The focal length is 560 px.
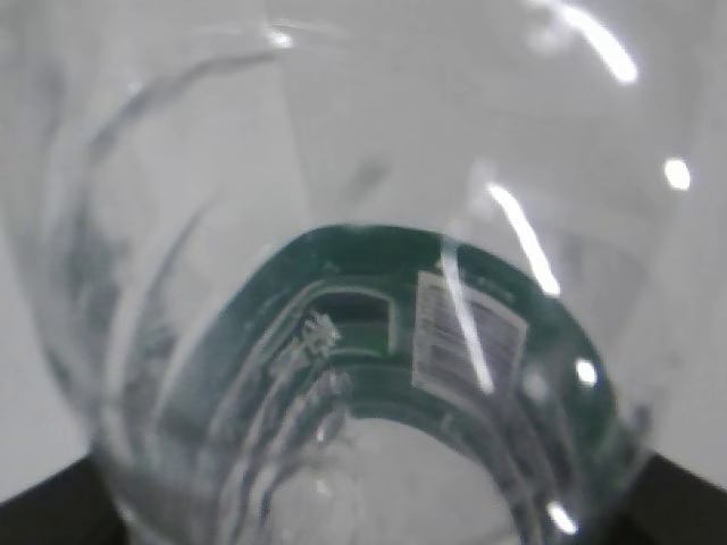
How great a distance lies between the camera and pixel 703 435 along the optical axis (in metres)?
0.29

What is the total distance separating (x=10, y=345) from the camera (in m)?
0.31

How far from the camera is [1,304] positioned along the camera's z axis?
12.09 inches

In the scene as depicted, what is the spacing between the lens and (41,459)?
338 mm

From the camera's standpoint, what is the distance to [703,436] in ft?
0.95
